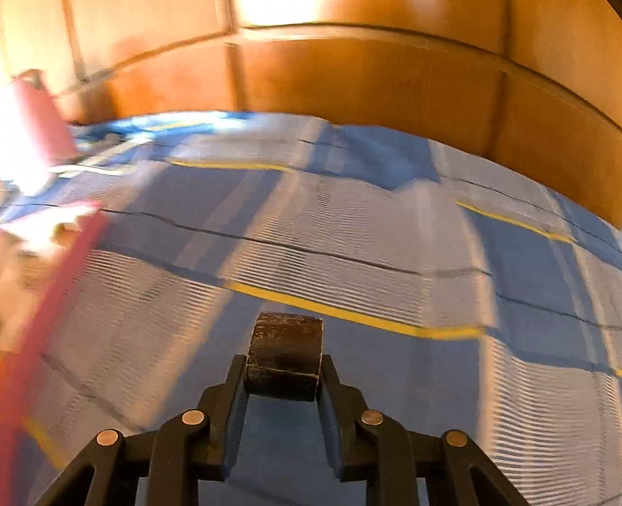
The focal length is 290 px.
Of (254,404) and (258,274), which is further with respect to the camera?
(258,274)

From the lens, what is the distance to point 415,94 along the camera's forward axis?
33.7cm

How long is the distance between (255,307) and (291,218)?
0.091 m

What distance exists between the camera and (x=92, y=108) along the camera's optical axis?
43.2 cm

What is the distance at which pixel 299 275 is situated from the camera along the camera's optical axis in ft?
0.625

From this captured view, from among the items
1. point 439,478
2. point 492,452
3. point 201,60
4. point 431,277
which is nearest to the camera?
point 439,478

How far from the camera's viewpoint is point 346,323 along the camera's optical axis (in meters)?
0.162

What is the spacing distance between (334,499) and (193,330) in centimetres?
12.1

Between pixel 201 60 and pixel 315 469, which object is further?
pixel 201 60

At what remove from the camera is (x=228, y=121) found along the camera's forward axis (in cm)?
41.2

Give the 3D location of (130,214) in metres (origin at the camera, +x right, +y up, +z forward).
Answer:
(-0.176, 0.043, 0.242)

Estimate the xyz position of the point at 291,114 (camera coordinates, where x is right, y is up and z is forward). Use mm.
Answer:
(-23, 198, 374)

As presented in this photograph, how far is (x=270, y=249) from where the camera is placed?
209mm

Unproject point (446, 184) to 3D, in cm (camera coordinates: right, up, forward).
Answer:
(14.4, 7.4, 27.4)

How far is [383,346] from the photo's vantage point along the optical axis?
0.151 metres

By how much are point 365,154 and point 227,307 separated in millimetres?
233

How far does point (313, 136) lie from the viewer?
12.48 inches

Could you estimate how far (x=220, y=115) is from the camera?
1.357 ft

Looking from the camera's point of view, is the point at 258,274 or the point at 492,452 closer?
the point at 492,452

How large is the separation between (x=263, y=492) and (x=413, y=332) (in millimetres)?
118

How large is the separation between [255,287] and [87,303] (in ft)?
0.428

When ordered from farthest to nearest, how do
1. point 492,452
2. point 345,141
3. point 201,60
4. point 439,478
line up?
point 201,60 > point 345,141 > point 492,452 > point 439,478

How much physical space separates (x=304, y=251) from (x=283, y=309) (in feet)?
0.174
